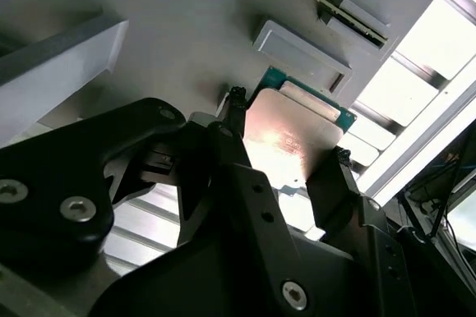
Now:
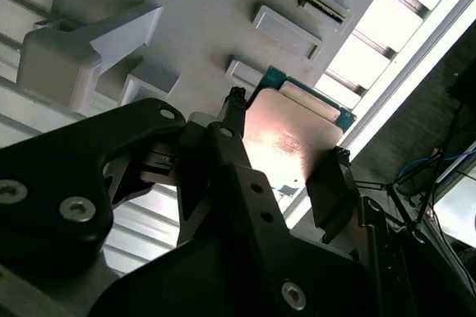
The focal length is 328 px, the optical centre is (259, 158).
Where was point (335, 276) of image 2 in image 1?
on the gripper
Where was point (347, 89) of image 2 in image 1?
[376, 124]
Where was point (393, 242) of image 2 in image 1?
on the gripper
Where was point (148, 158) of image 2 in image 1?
on the gripper
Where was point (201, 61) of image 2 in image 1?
[185, 92]
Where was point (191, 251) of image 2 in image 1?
on the gripper
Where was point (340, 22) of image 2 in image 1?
[380, 45]
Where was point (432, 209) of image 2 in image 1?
[445, 218]
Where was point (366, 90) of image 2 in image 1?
[403, 127]
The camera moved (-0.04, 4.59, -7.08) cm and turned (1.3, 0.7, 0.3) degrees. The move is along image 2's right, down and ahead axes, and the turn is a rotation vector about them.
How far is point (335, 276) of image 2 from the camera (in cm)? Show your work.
In image 1: it moves with the camera, so can't triangulate
Estimated depth: about 8.1 cm
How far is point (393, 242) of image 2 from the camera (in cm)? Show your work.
In image 1: it moves with the camera, so can't triangulate
Estimated depth: about 9.8 cm
